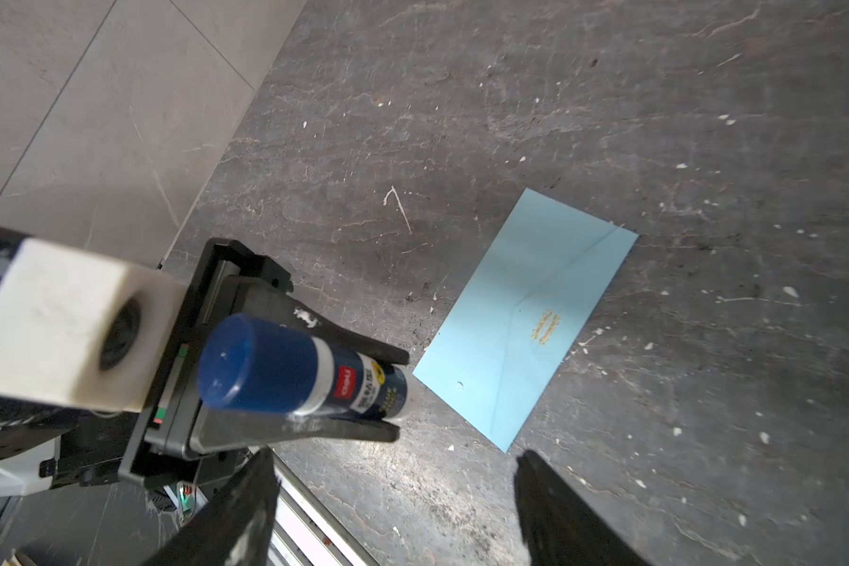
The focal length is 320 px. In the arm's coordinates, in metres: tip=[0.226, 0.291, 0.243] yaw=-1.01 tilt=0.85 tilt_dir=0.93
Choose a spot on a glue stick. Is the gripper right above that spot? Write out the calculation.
Glue stick: pixel (301, 372)
Spot straight below the gripper: (485, 413)
Error right in the image ≈ -0.024 m
Error up in the image ≈ 0.024 m
Image right, in the arm's axes = (cos(yaw), sin(yaw)) = (cos(-1.01), sin(-1.01)) = (0.532, -0.847)
Image up, in the arm's axes = (-sin(yaw), cos(yaw)) = (0.847, 0.532)
Move = error right × image right + error up × image up = -0.024 × (0.532, -0.847) + 0.024 × (0.847, 0.532) = (0.008, 0.033) m
Goal = tip + move = (0.226, 0.291) + (0.008, 0.033) = (0.234, 0.324) m
Length of the move = √(0.008² + 0.033²) = 0.034 m
Lined up (within 0.02 m)? 0.034 ≥ 0.02, so no
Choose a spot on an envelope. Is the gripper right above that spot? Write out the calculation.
Envelope: pixel (529, 317)
Spot straight below the gripper: (485, 413)
Error right in the image ≈ 0.048 m
Error up in the image ≈ 0.082 m
Image right, in the arm's axes = (cos(yaw), sin(yaw)) = (cos(-1.01), sin(-1.01)) = (0.532, -0.847)
Image up, in the arm's axes = (-sin(yaw), cos(yaw)) = (0.847, 0.532)
Move = error right × image right + error up × image up = 0.048 × (0.532, -0.847) + 0.082 × (0.847, 0.532) = (0.095, 0.003) m
Goal = tip + move = (0.226, 0.291) + (0.095, 0.003) = (0.321, 0.294) m
Length of the move = √(0.095² + 0.003²) = 0.095 m
Lined up (within 0.02 m)? 0.095 ≥ 0.02, so no
